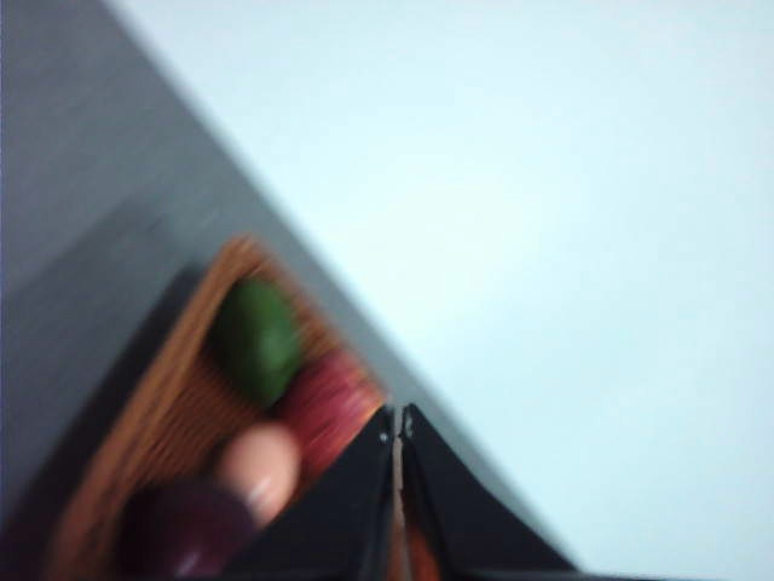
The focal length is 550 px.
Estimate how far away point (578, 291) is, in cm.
82.0
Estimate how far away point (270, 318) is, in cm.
36.1
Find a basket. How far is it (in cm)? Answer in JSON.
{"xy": [159, 413], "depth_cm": 21.6}
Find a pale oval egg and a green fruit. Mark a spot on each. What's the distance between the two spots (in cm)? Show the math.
Pale oval egg: at (260, 465), depth ≈ 28.8 cm
Green fruit: at (256, 343), depth ≈ 35.7 cm
Gap across the image ≈ 6.1 cm
Depth gap = 35.7 − 28.8 = 6.9 cm
Distance = √(gap across the image² + depth gap²) = √(6.1² + 6.9²) = 9.2 cm
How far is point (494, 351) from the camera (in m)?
0.862
